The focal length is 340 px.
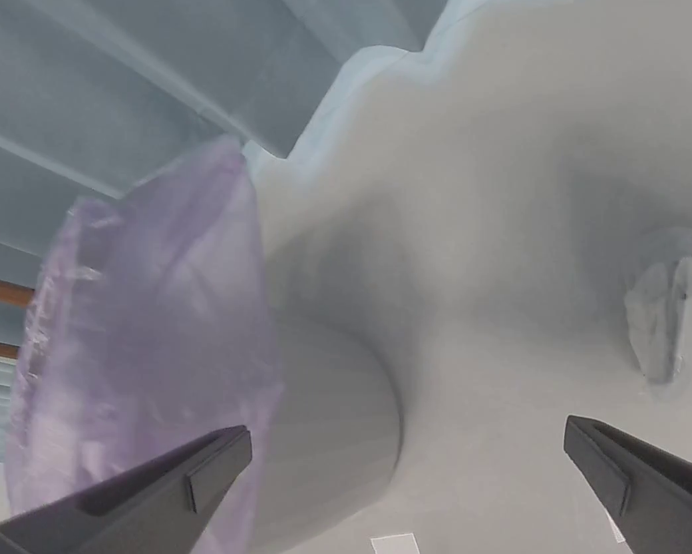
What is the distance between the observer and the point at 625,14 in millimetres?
212

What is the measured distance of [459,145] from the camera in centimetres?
30.7

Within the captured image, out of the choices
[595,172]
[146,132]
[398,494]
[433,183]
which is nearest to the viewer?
[595,172]

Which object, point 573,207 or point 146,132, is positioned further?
point 146,132

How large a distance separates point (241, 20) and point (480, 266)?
0.352 metres

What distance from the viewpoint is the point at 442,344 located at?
0.269 meters

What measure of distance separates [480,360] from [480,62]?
31.0 cm

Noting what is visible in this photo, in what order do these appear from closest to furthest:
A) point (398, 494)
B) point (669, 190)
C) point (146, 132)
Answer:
point (669, 190) < point (398, 494) < point (146, 132)

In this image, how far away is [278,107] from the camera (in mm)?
385

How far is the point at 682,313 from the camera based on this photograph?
100 millimetres

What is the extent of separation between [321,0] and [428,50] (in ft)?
0.472

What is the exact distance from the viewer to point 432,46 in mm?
367

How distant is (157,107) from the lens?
41.4 centimetres

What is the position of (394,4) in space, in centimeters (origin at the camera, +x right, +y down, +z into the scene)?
(3.8, -27.4, 28.7)

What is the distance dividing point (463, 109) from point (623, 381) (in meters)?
0.288

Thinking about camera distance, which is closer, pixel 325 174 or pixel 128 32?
pixel 128 32

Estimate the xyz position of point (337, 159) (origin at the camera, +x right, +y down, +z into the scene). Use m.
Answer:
(-0.014, -0.146, 0.419)

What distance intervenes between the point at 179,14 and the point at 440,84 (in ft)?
0.931

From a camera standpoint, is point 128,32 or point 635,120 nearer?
point 635,120

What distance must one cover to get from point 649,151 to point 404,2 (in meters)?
0.278

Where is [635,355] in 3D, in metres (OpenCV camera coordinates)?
(0.186, 0.054, 0.172)

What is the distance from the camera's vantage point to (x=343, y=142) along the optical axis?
0.422 m

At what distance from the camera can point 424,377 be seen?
0.272 metres
